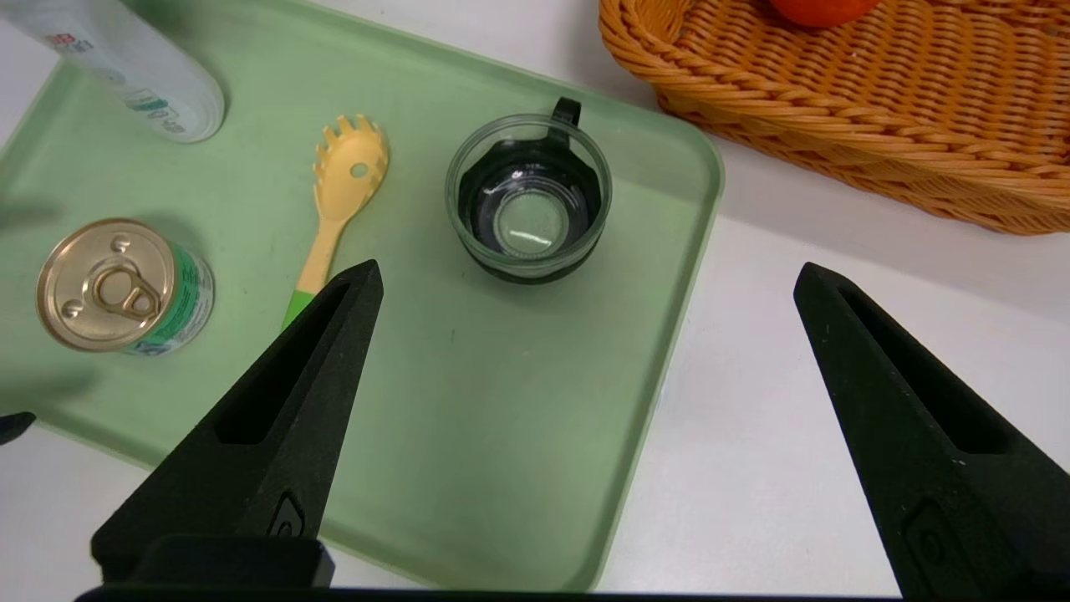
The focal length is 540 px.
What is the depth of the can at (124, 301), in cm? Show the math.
Physical size ≈ 6.4 cm
Edges: (120, 351), (131, 220)
Size in the image = sqrt((131 - 120)^2 + (351 - 220)^2) = 131 px
Depth = focal length * physical size / size in the image = 540 * 6.4 / 131 = 26.4 cm
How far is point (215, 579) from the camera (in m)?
0.05
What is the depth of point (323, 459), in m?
0.09
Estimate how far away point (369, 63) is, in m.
0.32
